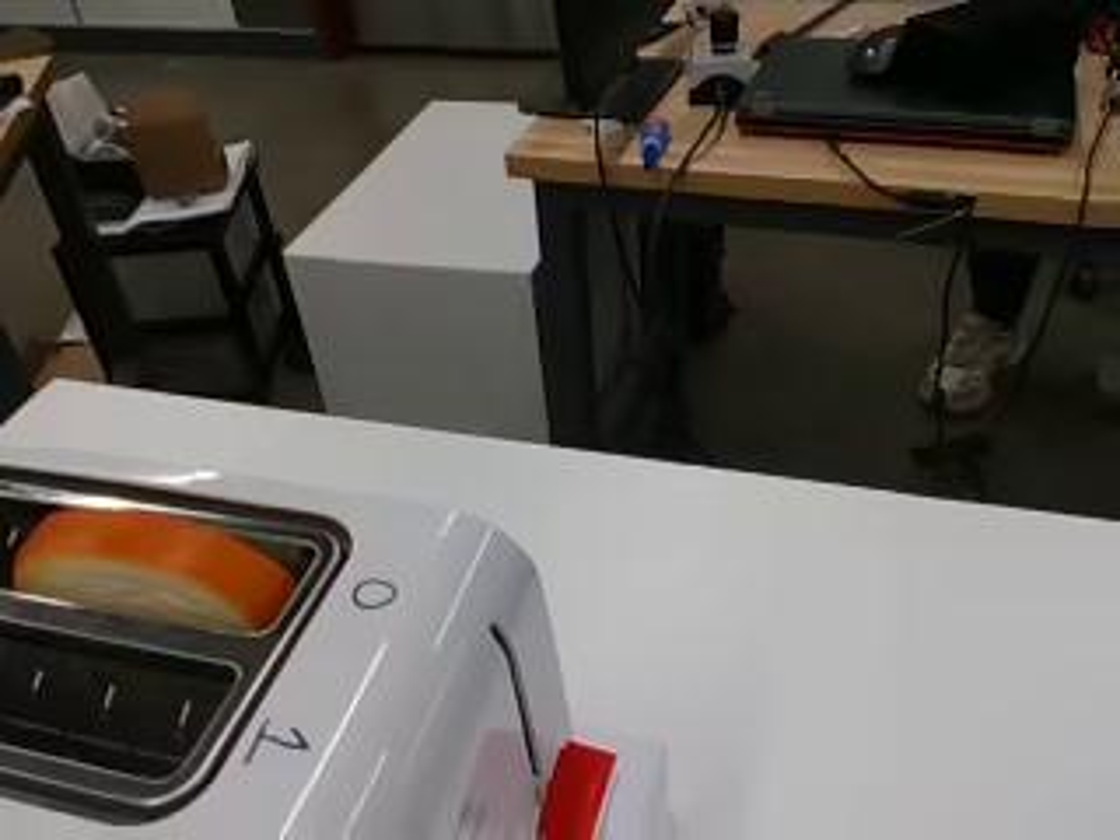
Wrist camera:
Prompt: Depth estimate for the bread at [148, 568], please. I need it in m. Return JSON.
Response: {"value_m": 0.329}

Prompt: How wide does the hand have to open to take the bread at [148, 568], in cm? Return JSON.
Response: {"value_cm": 3.4}

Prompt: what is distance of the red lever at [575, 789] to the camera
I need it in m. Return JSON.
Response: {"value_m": 0.376}

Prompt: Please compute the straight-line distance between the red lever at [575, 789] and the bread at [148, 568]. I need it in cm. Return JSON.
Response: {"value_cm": 16.4}

